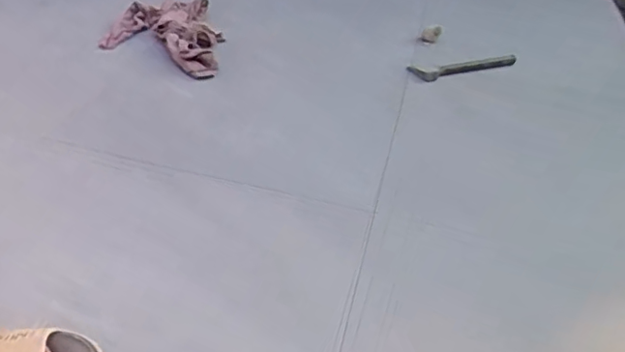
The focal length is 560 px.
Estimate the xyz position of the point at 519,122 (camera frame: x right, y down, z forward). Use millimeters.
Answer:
(423, -110, 1151)

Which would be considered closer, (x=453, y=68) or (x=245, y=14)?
(x=453, y=68)

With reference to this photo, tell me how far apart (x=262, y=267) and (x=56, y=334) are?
291 mm

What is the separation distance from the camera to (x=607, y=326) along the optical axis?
778mm

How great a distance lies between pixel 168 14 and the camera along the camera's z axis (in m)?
1.338

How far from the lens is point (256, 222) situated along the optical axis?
34.75 inches

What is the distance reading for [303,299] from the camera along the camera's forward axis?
76.5cm

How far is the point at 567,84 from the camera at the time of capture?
1.333 meters

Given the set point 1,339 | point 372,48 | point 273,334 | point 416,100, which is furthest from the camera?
point 372,48

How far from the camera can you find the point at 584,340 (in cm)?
76.2

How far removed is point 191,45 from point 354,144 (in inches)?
16.29

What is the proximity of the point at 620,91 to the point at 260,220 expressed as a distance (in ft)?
3.101

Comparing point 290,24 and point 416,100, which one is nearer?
point 416,100

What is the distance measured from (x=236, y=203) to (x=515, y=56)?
853 mm

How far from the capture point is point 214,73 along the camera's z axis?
3.917 feet

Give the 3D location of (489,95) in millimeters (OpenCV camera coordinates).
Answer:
(390, -179, 1243)

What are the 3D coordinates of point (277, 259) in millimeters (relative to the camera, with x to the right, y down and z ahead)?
(-52, 124, 830)

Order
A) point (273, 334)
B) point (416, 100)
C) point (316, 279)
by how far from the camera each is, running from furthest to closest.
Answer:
point (416, 100) > point (316, 279) > point (273, 334)

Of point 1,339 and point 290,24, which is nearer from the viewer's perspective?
point 1,339

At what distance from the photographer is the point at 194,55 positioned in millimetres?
1191

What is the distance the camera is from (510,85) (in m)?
1.304

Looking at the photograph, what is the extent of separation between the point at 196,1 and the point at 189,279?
846 mm

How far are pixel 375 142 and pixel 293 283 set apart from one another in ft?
1.447
